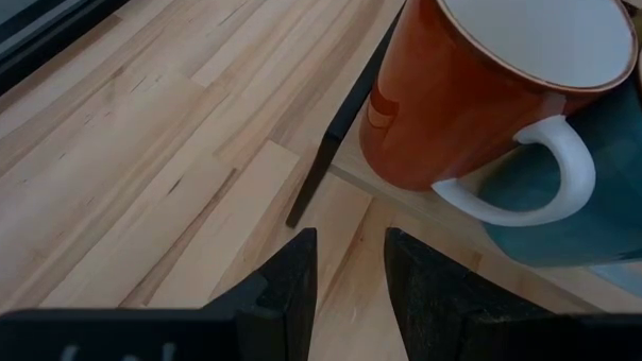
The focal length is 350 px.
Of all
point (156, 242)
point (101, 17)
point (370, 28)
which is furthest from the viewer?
point (370, 28)

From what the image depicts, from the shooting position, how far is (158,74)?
391 mm

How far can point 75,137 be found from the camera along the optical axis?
1.131 feet

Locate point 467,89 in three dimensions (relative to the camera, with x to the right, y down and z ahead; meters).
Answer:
(0.055, -0.034, 0.130)

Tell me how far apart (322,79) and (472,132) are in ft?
1.016

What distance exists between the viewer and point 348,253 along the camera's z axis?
1.144ft

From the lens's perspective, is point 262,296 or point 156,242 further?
point 156,242

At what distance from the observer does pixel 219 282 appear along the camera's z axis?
31.6cm

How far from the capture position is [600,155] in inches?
5.44

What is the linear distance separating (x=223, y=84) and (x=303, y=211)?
18.4cm

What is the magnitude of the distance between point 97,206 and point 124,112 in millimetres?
106

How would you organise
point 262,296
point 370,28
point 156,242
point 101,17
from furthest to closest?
point 370,28 → point 101,17 → point 156,242 → point 262,296

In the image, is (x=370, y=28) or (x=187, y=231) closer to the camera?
(x=187, y=231)

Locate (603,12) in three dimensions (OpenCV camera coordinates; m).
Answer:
(0.118, -0.071, 0.143)

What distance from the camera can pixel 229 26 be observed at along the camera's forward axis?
43.7 cm

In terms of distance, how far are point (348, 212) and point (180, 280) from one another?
17.6 centimetres

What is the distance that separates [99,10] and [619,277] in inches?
21.90

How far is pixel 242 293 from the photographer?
2.56 inches

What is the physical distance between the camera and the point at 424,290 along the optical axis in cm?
7.5

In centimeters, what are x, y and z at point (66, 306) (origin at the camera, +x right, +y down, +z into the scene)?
(-21.3, 10.6, 28.6)

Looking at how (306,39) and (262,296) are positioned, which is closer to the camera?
(262,296)

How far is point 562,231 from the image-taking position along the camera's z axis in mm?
170

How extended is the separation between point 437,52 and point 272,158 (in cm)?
26.5
